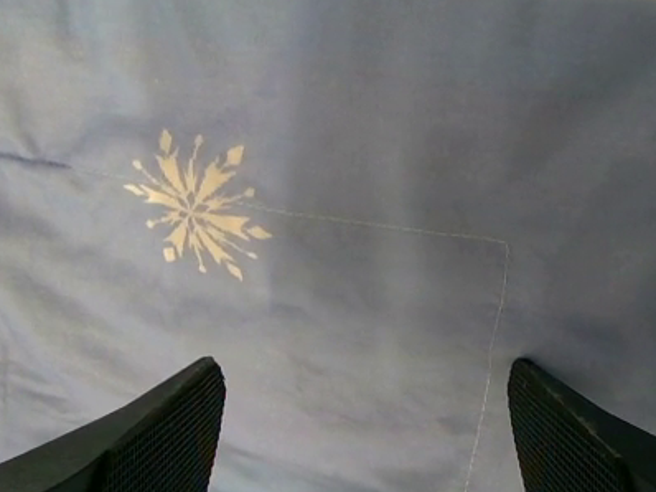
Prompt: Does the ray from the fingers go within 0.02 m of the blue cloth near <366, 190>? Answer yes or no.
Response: no

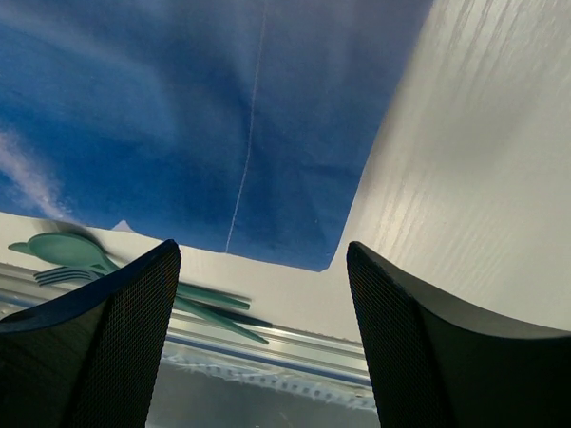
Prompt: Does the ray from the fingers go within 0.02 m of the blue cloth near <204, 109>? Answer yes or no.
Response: no

